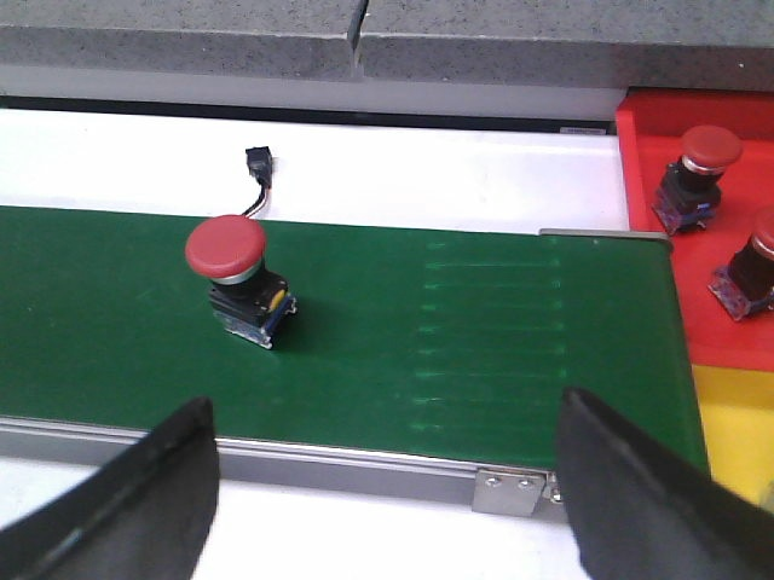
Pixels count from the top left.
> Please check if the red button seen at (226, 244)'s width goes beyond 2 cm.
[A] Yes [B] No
A
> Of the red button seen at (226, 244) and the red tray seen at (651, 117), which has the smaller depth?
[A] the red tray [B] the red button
B
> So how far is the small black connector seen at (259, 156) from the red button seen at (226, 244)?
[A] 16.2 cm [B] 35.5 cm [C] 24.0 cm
C
